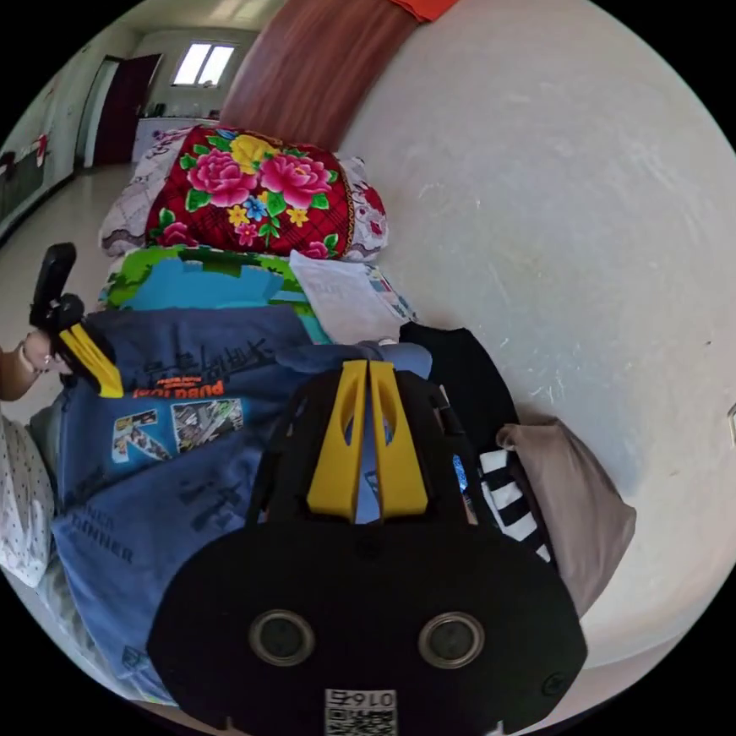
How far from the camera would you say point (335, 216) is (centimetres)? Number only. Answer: 69.1
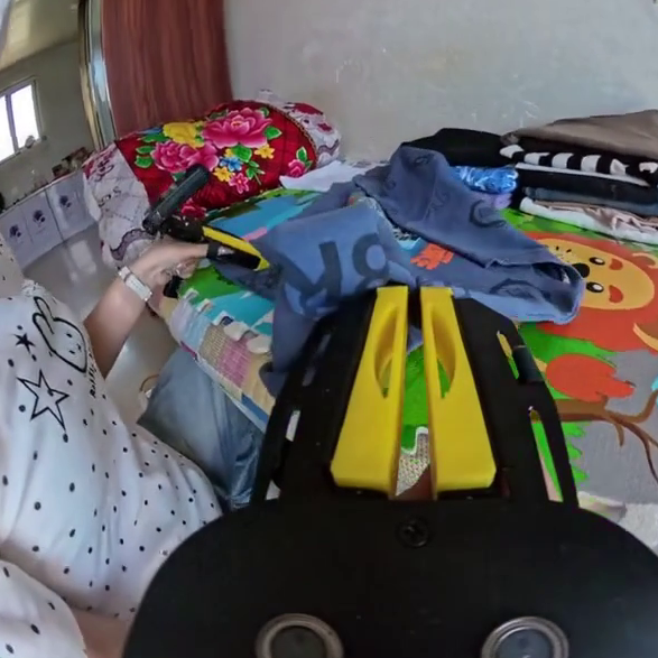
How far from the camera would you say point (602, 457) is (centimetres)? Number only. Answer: 19.2
